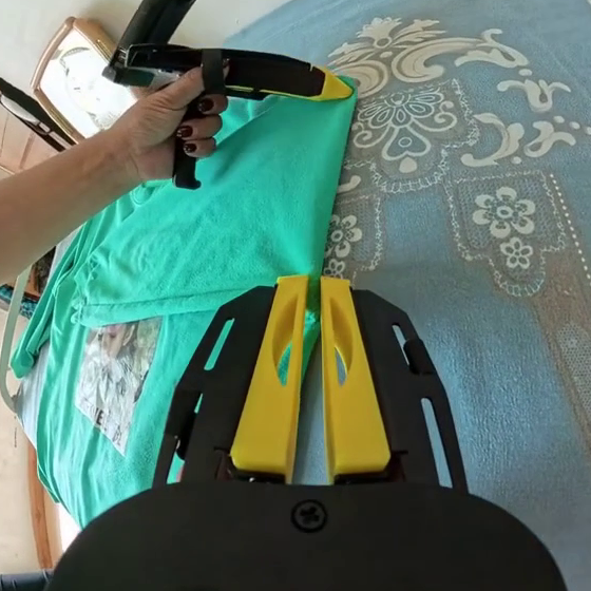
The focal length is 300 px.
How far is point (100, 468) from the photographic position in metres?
0.311

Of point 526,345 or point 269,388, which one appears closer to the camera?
point 269,388

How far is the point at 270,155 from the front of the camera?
277mm

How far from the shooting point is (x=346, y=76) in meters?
0.272

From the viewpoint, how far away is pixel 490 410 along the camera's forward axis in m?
0.129

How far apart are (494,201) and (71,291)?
71.1 cm

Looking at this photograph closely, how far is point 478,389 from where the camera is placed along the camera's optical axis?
13.6 cm

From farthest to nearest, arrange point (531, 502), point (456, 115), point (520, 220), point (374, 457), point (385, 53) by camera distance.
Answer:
point (385, 53)
point (456, 115)
point (520, 220)
point (531, 502)
point (374, 457)

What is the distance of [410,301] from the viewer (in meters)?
0.175

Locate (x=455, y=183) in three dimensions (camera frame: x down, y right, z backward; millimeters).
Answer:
(-78, 111, -179)

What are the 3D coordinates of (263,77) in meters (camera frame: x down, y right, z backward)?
(-0.180, -0.029, -0.205)

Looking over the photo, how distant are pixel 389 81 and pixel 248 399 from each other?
0.309 metres

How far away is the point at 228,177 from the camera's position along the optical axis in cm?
30.8

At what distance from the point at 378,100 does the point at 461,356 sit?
24.0 cm

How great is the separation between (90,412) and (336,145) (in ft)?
1.575

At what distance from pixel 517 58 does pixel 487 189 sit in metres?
0.164

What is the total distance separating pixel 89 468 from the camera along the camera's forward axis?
0.328 meters

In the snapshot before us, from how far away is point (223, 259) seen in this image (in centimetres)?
27.7

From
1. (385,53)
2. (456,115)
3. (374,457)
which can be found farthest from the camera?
(385,53)

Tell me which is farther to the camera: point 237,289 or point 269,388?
point 237,289

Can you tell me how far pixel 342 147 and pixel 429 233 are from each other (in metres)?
0.116

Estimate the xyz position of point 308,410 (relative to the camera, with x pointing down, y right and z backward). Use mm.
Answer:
(76, 8, -188)

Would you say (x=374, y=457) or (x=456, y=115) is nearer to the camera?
(x=374, y=457)
